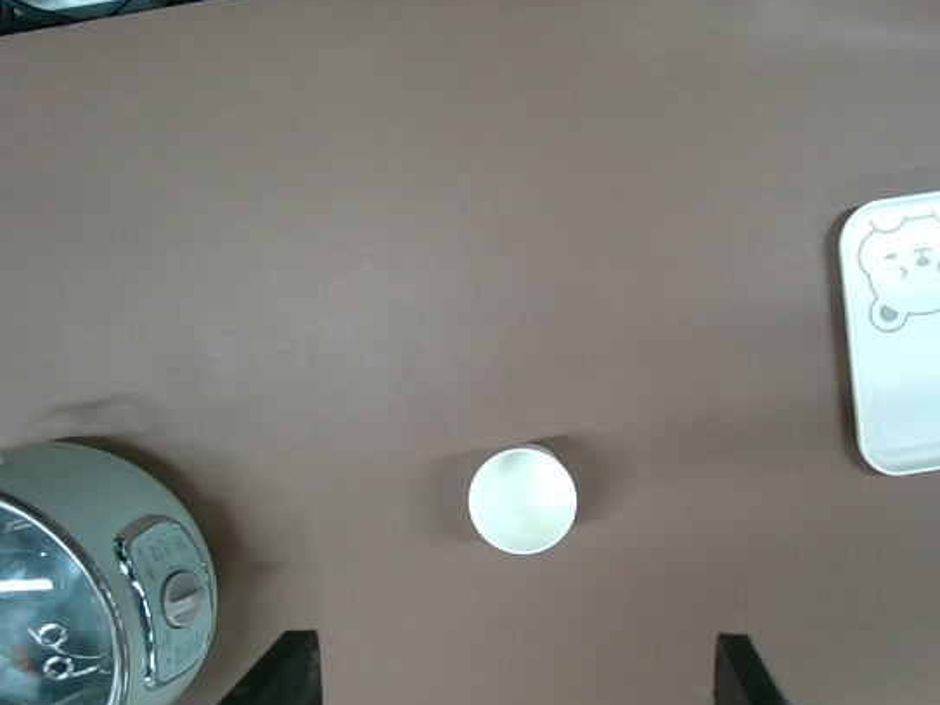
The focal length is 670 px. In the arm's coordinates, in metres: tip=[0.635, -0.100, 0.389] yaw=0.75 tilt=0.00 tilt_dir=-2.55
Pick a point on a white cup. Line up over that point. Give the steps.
White cup: at (521, 491)
Going straight down, the gripper lands at: (547, 466)
Gap right in the image ≈ -0.018 m
Gap up in the image ≈ -0.018 m
Image right, in the arm's axes = (cos(yaw), sin(yaw)) = (cos(0.75), sin(0.75)) = (0.732, 0.682)
Image up, in the arm's axes = (-sin(yaw), cos(yaw)) = (-0.682, 0.732)
Move = gap right × image right + gap up × image up = -0.018 × (0.732, 0.682) + (-0.018) × (-0.682, 0.732) = (-0.001, -0.025) m
Target = tip + move = (0.635, -0.100) + (-0.001, -0.025) = (0.634, -0.125) m
Length of the move = √((-0.001)² + (-0.025)²) = 0.025 m
Lined up before the move (within 0.02 m)? 0.025 ≥ 0.02, so no
